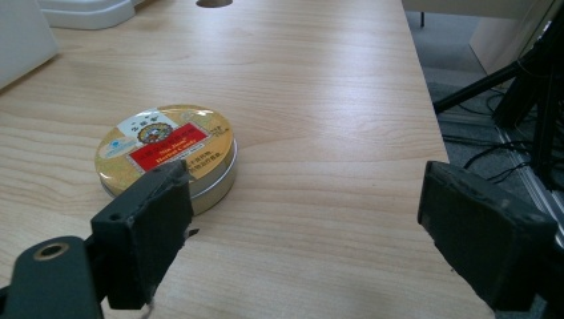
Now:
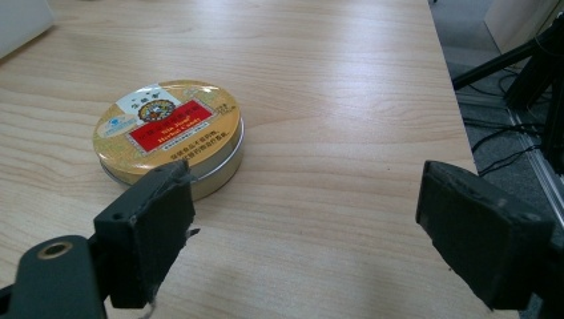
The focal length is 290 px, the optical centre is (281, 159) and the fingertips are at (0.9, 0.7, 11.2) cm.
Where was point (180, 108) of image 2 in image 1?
[177, 130]
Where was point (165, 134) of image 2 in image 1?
[163, 155]
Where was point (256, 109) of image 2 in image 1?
[248, 131]
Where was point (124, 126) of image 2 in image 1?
[124, 148]
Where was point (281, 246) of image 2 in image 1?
[272, 259]
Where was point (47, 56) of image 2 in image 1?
[51, 83]
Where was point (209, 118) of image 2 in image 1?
[204, 140]
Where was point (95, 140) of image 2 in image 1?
[96, 161]
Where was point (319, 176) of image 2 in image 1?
[308, 192]
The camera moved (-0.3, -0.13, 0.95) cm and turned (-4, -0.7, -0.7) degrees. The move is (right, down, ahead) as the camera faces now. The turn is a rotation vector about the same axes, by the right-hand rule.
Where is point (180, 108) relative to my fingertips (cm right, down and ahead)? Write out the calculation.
Match in image 1: (177, 130)
Lens distortion: small
Corrected for the turn = (177, 130) rotated by (4, 0.7, 0.7) degrees = (180, 108)
Parallax in x = 180 − 180 = 0 px, too small to triangulate
Depth by eye ≈ 14.8 cm
Right of the camera = (x − centre x) × depth ÷ focal length = (180 − 281) × 14.8 ÷ 290 = -5.2 cm
Down from the camera = (y − centre y) × depth ÷ focal length = (108 − 159) × 14.8 ÷ 290 = -2.6 cm
Offset = (right, down, depth) − fingertips = (-5.2, -2.6, 14.8) − (0.9, 0.7, 11.2) = (-6.1, -3.3, 3.6) cm
Between the fingers? no
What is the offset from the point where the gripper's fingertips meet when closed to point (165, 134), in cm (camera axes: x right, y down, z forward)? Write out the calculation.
Match in image 1: (163, 155)
Lens distortion: small
Corrected for the turn = (163, 155) rotated by (4, 0.7, 0.7) degrees = (167, 133)
Parallax in x = 167 − 165 = 2 px, too small to triangulate
Depth by eye ≈ 13.5 cm
Right of the camera = (x − centre x) × depth ÷ focal length = (165 − 281) × 13.5 ÷ 290 = -5.4 cm
Down from the camera = (y − centre y) × depth ÷ focal length = (134 − 159) × 13.5 ÷ 290 = -1.2 cm
Offset = (right, down, depth) − fingertips = (-5.4, -1.2, 13.5) − (0.9, 0.7, 11.2) = (-6.3, -1.9, 2.3) cm
Between the fingers? no
